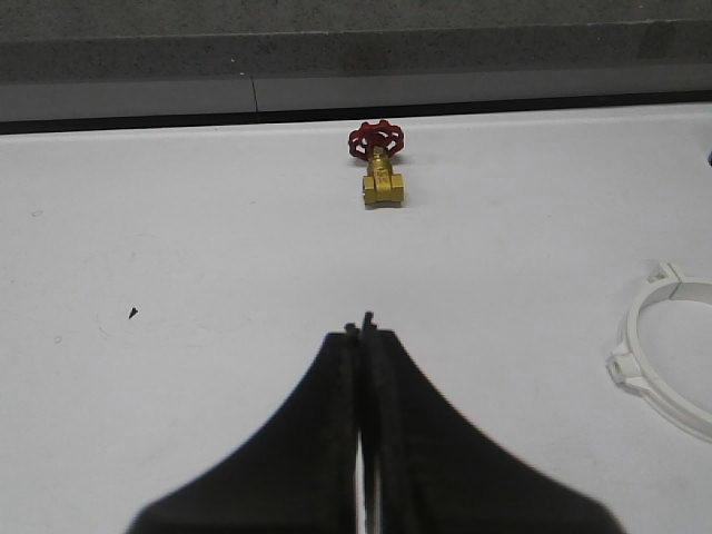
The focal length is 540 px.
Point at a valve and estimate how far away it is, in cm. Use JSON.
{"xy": [374, 144], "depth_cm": 49.2}
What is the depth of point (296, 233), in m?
0.458
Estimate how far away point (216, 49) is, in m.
0.492
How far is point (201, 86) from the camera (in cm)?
52.4
